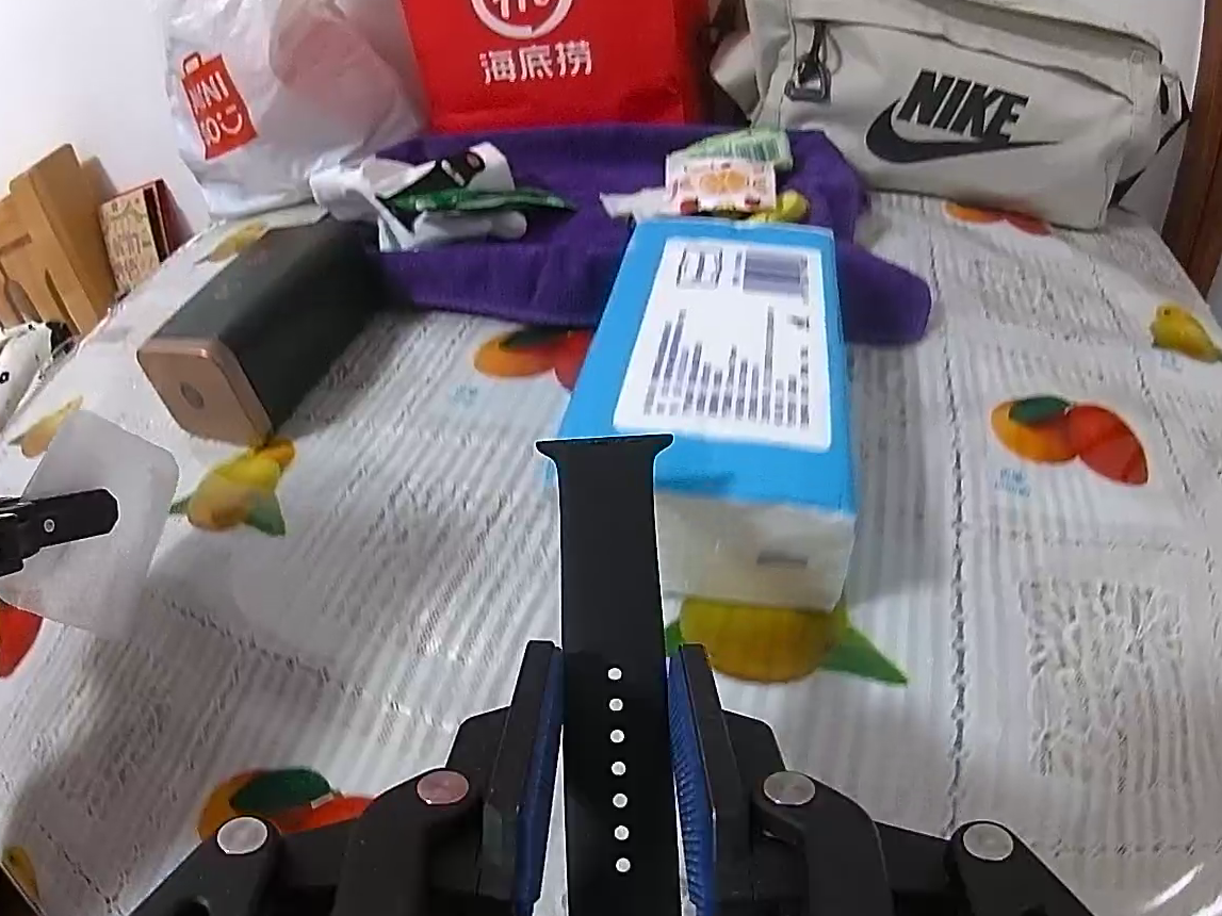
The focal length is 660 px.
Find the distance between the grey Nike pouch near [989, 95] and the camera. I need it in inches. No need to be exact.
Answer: I'd say 13 in.
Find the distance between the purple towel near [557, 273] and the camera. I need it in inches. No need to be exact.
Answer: I'd say 12 in.
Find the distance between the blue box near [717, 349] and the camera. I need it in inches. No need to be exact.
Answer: I'd say 8 in.
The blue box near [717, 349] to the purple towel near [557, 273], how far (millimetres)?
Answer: roughly 132 mm
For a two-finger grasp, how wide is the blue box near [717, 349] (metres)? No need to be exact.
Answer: Close to 0.08 m.
